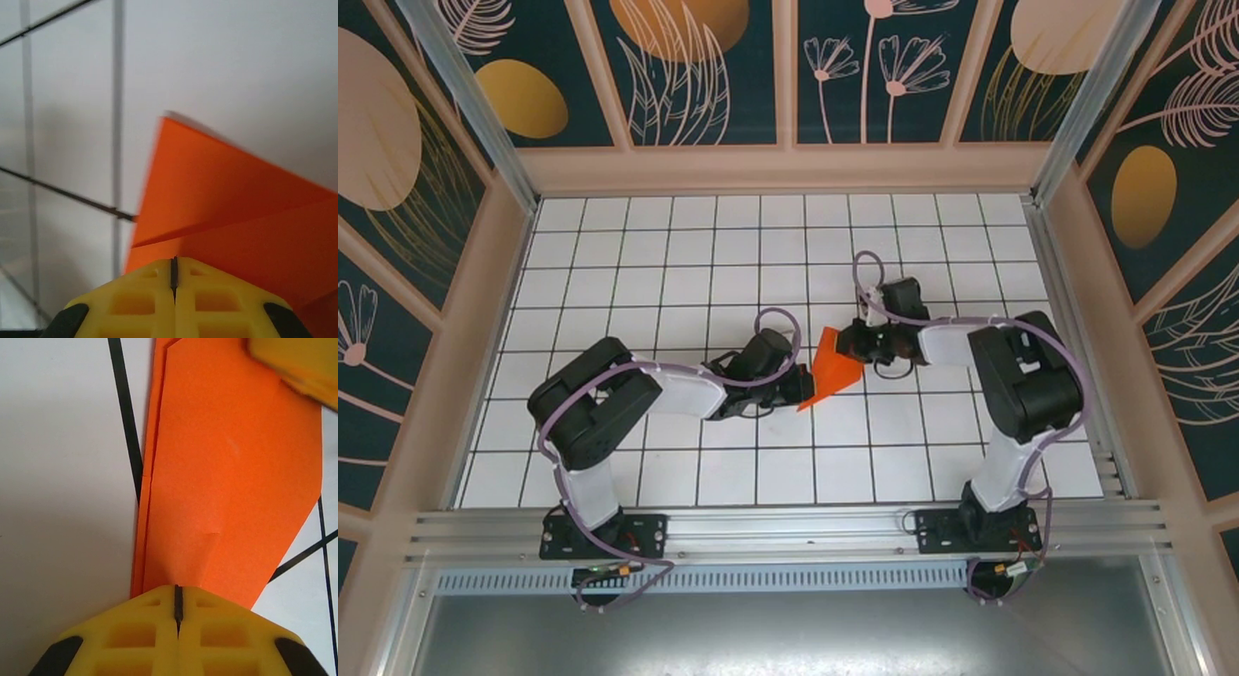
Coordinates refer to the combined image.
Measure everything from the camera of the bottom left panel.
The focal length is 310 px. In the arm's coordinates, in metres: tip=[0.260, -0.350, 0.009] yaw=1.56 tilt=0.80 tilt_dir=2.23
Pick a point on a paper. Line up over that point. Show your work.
Paper: at (230, 472)
Going straight down, the gripper lands at: (170, 599)
Offset right in the picture ≈ 0.023 m
Offset up in the picture ≈ 0.040 m
Picture right, in the arm's axes = (cos(yaw), sin(yaw)) = (cos(1.56), sin(1.56)) = (0.011, 1.000)
Picture up, in the arm's axes = (-sin(yaw), cos(yaw)) = (-1.000, 0.011)
Move = offset right × picture right + offset up × picture up = 0.023 × (0.011, 1.000) + 0.040 × (-1.000, 0.011) = (-0.040, 0.023) m
Target = tip + move = (0.260, -0.350) + (-0.040, 0.023) = (0.220, -0.327) m
Distance to move = √((-0.040)² + 0.023²) = 0.046 m
Lined up before the move (within 0.02 m)? 0.046 ≥ 0.02, so no
